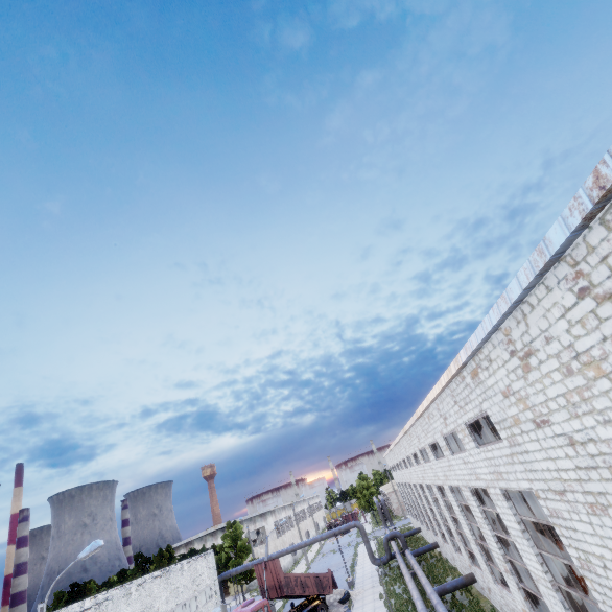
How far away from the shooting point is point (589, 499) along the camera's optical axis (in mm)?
7440

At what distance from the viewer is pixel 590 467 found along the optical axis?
7.03 metres

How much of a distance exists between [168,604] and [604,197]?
37.9m

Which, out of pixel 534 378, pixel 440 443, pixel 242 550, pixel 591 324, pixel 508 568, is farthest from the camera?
pixel 242 550

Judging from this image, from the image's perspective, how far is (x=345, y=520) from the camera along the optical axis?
253 ft

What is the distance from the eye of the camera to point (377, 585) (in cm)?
3173

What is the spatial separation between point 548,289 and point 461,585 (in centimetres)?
2517

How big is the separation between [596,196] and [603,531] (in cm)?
773

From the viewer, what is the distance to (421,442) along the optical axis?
76.7ft

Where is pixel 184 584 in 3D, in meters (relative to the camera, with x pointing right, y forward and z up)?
(-11.02, 30.20, -25.44)

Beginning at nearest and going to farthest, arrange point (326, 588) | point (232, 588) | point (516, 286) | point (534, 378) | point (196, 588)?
point (516, 286) → point (534, 378) → point (326, 588) → point (196, 588) → point (232, 588)

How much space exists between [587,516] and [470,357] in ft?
15.3

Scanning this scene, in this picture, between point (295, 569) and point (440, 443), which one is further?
point (295, 569)

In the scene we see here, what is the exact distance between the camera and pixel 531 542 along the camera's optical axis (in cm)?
1158

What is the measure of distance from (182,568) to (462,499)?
26616 mm

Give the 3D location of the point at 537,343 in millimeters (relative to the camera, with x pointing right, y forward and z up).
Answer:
(5201, 7342, -854)

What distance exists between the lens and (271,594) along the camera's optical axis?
27.6 metres

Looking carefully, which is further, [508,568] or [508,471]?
[508,568]

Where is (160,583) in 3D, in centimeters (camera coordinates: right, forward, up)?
(-1193, 2732, -2289)

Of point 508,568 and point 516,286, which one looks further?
point 508,568

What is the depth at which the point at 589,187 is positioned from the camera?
470 centimetres

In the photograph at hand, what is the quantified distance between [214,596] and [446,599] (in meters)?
24.4

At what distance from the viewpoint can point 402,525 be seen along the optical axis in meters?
56.6
